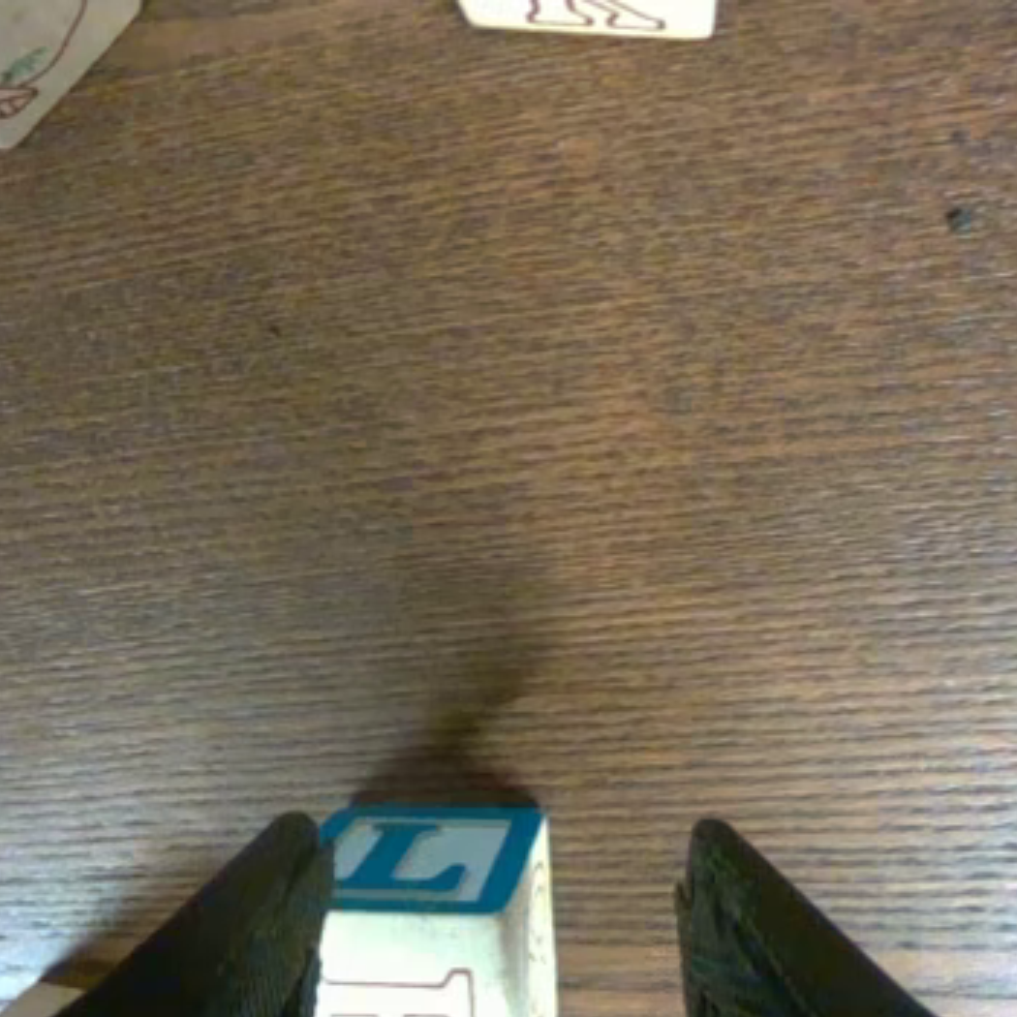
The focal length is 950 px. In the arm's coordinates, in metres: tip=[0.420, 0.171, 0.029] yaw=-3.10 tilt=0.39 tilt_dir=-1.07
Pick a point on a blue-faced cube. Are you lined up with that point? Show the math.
Blue-faced cube: at (437, 948)
Where the gripper would land: (543, 754)
Error right in the image ≈ -0.008 m
Error up in the image ≈ -0.013 m
Image right, in the arm's axes = (cos(yaw), sin(yaw)) = (cos(-3.10), sin(-3.10)) = (-0.999, -0.042)
Image up, in the arm's axes = (-sin(yaw), cos(yaw)) = (0.042, -0.999)
Move = error right · image right + error up · image up = -0.008 · (-0.999, -0.042) + (-0.013) · (0.042, -0.999) = (0.007, 0.013) m
Goal = tip + move = (0.420, 0.171) + (0.007, 0.013) = (0.427, 0.184) m
Distance to move = √(0.007² + 0.013²) = 0.015 m
Lined up (within 0.02 m)? 0.015 < 0.02, so yes
